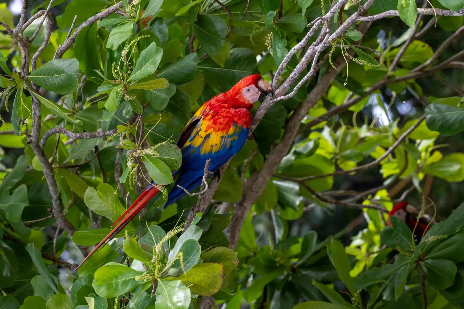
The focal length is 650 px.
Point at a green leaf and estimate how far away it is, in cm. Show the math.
Pixel: (88, 52)
Edges: (85, 27), (91, 80)
Span in pixels = √((91 − 85)² + (80 − 27)²) = 53 px
True span ≈ 16.6 cm
Distance = focal length × true span / span in pixels = 650 × 16.6 / 53 = 203.6 cm
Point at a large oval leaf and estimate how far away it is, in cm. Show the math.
Pixel: (58, 75)
Edges: (29, 78), (80, 73)
Span in pixels = √((80 − 29)² + (78 − 73)²) = 51 px
True span ≈ 15.2 cm
Distance = focal length × true span / span in pixels = 650 × 15.2 / 51 = 193.7 cm
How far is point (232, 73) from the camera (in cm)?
221.5
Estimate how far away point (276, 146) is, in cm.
259.2
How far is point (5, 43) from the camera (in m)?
2.84
